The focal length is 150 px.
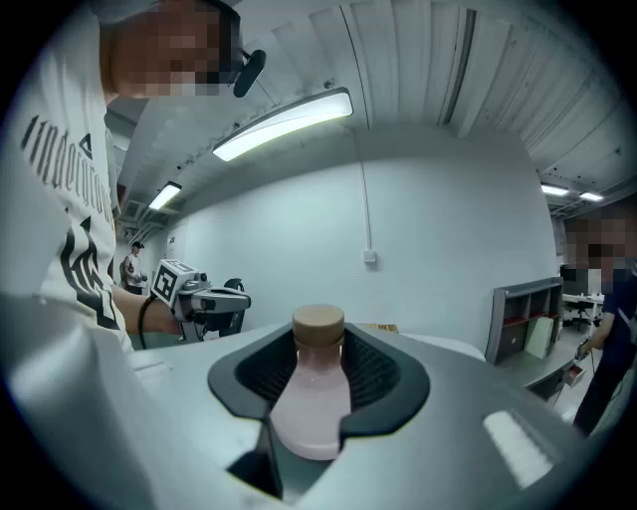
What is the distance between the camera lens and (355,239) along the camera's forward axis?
1.23 metres

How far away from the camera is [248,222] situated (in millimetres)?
1690

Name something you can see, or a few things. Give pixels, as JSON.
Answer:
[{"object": "small bottle", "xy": [312, 404]}]

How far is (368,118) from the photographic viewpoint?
1.16 meters

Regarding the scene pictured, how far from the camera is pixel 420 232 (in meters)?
1.06

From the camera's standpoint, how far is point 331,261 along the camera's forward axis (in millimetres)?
1283

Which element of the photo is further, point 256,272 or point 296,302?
point 256,272

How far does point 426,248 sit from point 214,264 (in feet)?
8.05

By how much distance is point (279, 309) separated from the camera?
4.638 ft

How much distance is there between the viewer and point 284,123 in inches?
34.80

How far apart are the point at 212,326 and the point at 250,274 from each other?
4.731 ft

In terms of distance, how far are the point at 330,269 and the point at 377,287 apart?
413mm

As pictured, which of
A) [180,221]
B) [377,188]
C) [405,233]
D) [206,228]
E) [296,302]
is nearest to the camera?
[405,233]

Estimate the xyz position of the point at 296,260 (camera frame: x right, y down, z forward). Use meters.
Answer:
(-0.223, 0.078, 1.405)

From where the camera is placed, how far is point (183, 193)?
2272 mm

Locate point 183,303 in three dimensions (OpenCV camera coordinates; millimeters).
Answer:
(-255, 96, 217)

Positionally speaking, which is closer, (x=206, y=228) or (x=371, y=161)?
(x=371, y=161)

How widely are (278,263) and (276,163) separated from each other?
1.21 meters
